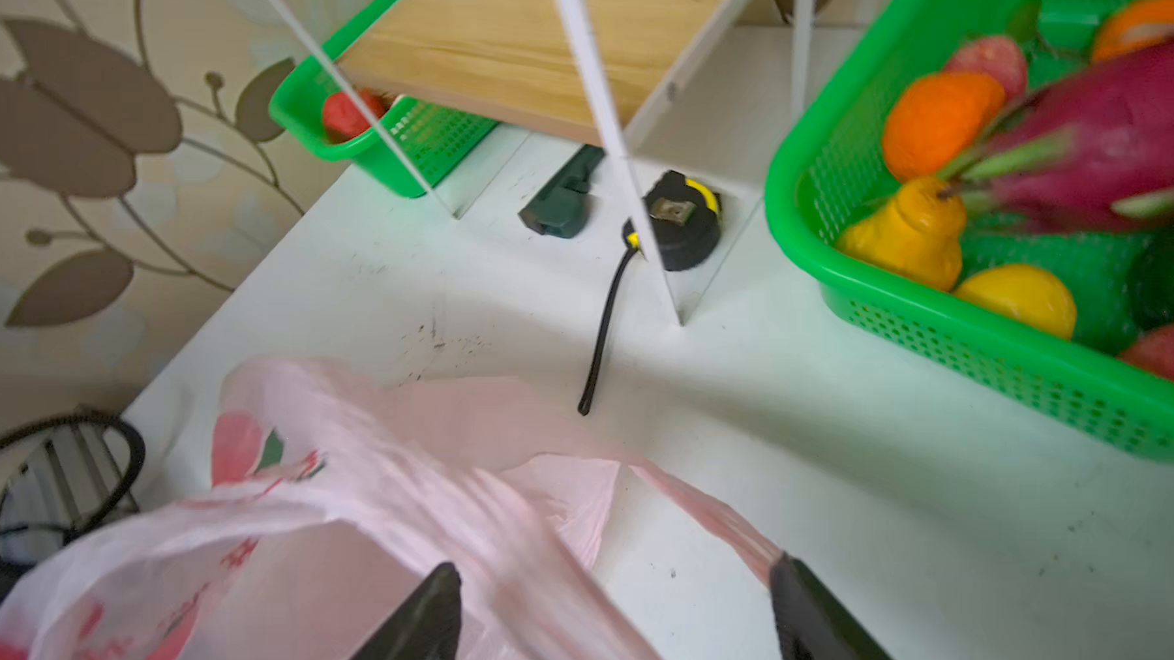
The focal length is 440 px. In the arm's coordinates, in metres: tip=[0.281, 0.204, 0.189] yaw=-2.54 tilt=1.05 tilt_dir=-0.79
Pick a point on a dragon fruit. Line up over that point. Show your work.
Dragon fruit: at (1113, 158)
Where the gripper would land: (708, 610)
Offset right in the picture ≈ 0.228 m
Offset up in the picture ≈ 0.176 m
Picture right, in the arm's axes = (cos(yaw), sin(yaw)) = (cos(-2.54), sin(-2.54)) = (-0.824, -0.566)
Picture up, in the arm's axes = (-sin(yaw), cos(yaw)) = (0.566, -0.824)
Move = offset right * picture right + offset up * picture up = 0.228 * (-0.824, -0.566) + 0.176 * (0.566, -0.824) = (-0.088, -0.274) m
Target = tip + move = (0.281, 0.204) + (-0.088, -0.274) = (0.193, -0.070) m
Distance to move = sqrt((-0.088)^2 + (-0.274)^2) = 0.288 m
Lined up to begin with (within 0.02 m)? 0.288 >= 0.02, so no
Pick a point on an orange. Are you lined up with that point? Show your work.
Orange: at (948, 107)
Where the gripper would land: (708, 610)
Offset right in the picture ≈ 0.180 m
Offset up in the picture ≈ 0.243 m
Picture right, in the arm's axes = (cos(yaw), sin(yaw)) = (cos(-2.54), sin(-2.54)) = (-0.824, -0.566)
Picture up, in the arm's axes = (-sin(yaw), cos(yaw)) = (0.566, -0.824)
Move = offset right * picture right + offset up * picture up = 0.180 * (-0.824, -0.566) + 0.243 * (0.566, -0.824) = (-0.011, -0.302) m
Target = tip + move = (0.281, 0.204) + (-0.011, -0.302) = (0.270, -0.098) m
Distance to move = sqrt((-0.011)^2 + (-0.302)^2) = 0.302 m
Lined up (within 0.02 m)? 0.302 >= 0.02, so no
